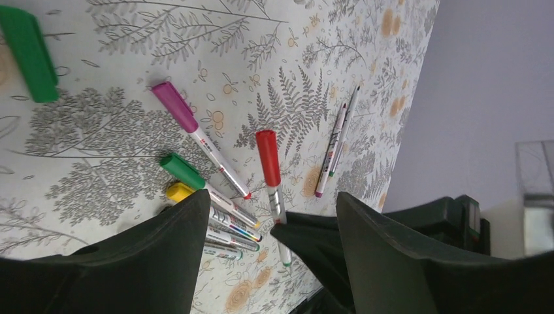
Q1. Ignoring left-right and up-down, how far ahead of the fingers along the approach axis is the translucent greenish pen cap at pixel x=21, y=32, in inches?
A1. Approx. 1.6 inches.

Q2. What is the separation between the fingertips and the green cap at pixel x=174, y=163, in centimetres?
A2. 9.2 centimetres from the fingertips.

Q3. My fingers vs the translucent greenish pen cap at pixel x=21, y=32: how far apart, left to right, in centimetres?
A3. It's 11.2 centimetres left.

